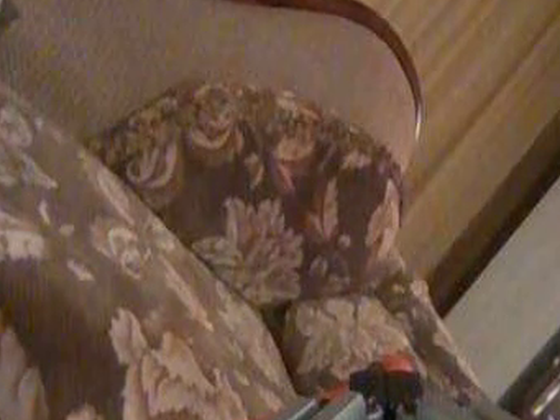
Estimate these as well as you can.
[request] Is the spot at pixel x=242, y=330 nearer to the camera than the spot at pixel x=546, y=269, or the other way round?
[reply] The spot at pixel x=242, y=330
[request] the depth at the spot at pixel x=311, y=145? Give it in feet.
[reply] 5ft
[request] Find the distance between the spot at pixel x=242, y=330 and the spot at pixel x=524, y=2. Give it in feet.
[reply] 7ft
